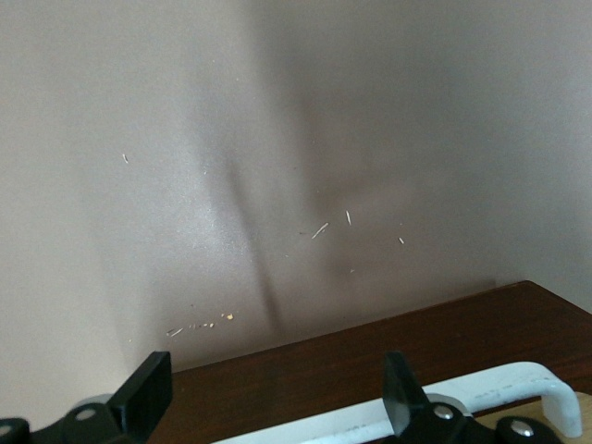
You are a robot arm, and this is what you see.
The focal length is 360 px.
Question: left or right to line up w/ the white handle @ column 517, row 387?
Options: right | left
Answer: right

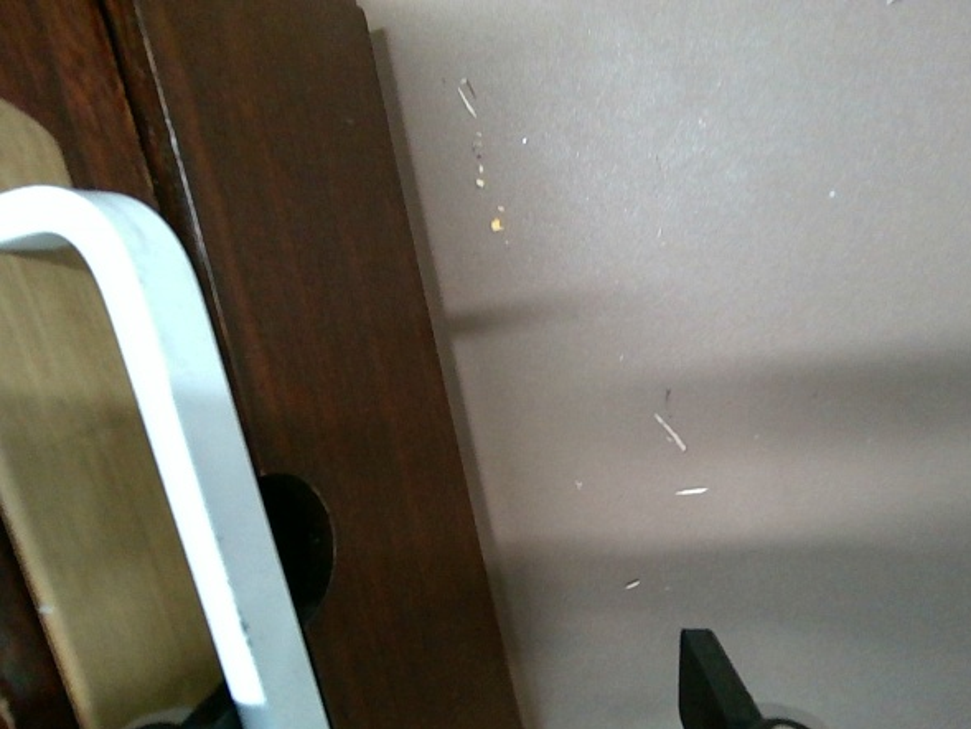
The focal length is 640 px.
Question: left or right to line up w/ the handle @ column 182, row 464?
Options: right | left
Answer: left

